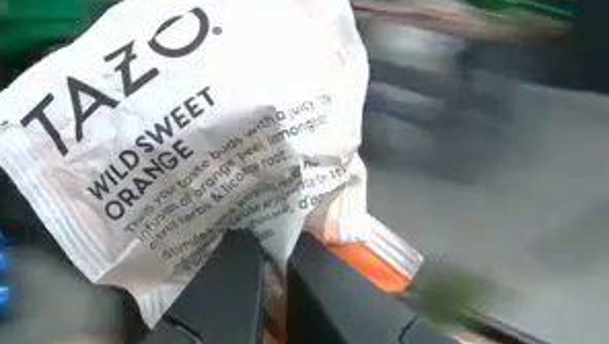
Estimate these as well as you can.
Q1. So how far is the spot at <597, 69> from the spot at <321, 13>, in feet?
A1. I'd say 17 ft.

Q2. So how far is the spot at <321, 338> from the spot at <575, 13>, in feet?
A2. I'd say 17 ft.

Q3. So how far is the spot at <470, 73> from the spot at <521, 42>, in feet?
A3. I'd say 1 ft.

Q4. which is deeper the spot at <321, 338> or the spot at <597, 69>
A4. The spot at <597, 69>.

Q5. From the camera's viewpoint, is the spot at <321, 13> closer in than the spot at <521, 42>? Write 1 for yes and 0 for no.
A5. 1

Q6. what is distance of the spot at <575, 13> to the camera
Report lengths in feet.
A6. It's about 16 ft away.

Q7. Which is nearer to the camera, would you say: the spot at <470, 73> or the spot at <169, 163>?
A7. Looks like the spot at <169, 163>.

